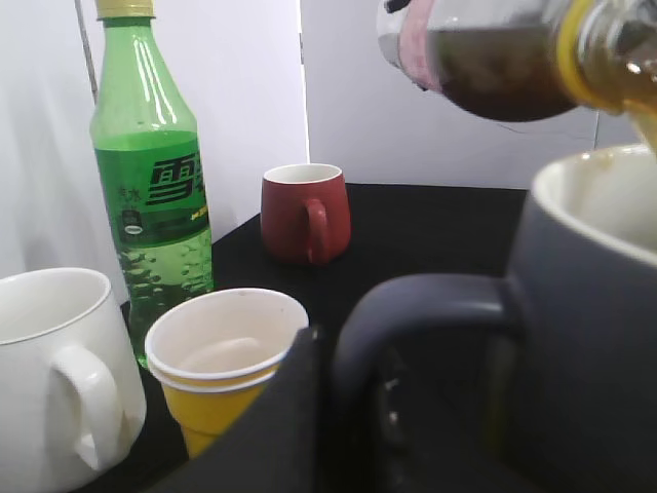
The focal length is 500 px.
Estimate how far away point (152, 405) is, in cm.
30.9
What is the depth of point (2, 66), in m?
0.325
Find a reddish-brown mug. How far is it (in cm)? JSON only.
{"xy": [303, 215], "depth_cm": 46.1}
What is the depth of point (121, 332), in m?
0.280
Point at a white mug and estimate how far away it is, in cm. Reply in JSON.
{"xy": [56, 371], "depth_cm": 24.1}
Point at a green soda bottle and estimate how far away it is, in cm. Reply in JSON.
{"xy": [155, 175], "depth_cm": 29.4}
